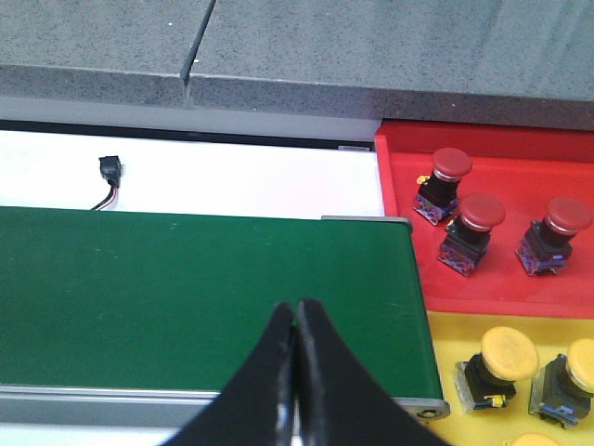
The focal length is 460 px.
Query: Give the 3D distance separating the surface at (58, 333) and the surface at (128, 387). Round it. Reply in plain English.
Result: I get 7 cm.
Query: Give the 3D distance separating the surface at (25, 304) and the surface at (487, 342). Round it. Reply in plain English.
Result: I get 32 cm.
Query: Give the 3D distance separating the surface at (576, 407) and the surface at (303, 402). Round it. Reply in plain English.
Result: I get 32 cm.
Query: Which object lies further away from the lens, the surface at (412, 163) or the surface at (128, 387)? Reply in plain English.
Result: Farther: the surface at (412, 163)
Query: Which of these two is further from the camera: the surface at (25, 304), the surface at (303, 402)? Reply in plain English.
Result: That would be the surface at (25, 304).
Query: What depth does the camera see the surface at (487, 342) at? Round it. Reply in plain English.
Result: 31 cm from the camera.
